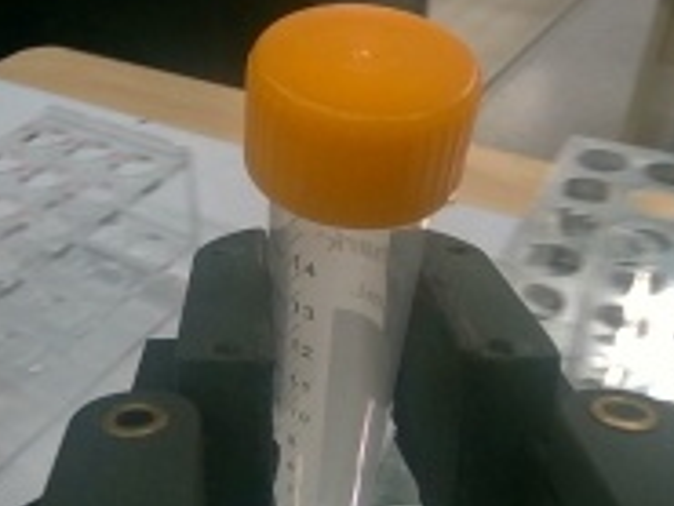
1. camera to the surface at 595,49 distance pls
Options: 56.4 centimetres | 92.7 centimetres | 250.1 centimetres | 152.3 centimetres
250.1 centimetres
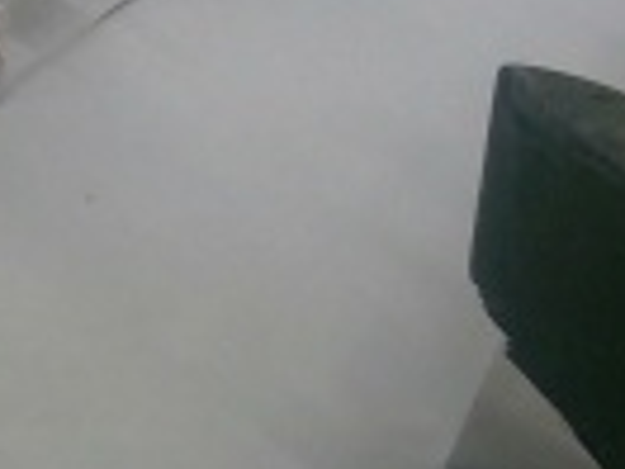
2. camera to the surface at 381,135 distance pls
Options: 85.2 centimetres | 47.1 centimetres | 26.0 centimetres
26.0 centimetres
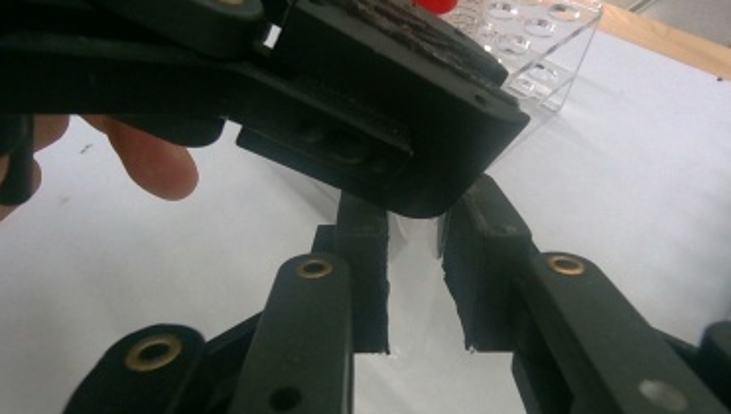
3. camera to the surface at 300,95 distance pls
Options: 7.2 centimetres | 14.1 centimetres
7.2 centimetres
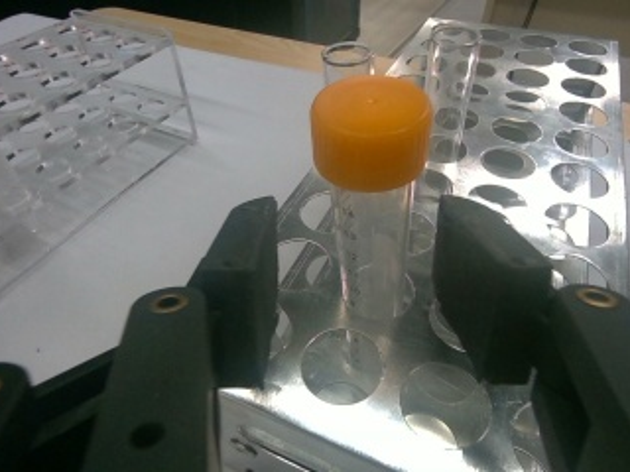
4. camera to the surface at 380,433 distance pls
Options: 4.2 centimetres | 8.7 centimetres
8.7 centimetres
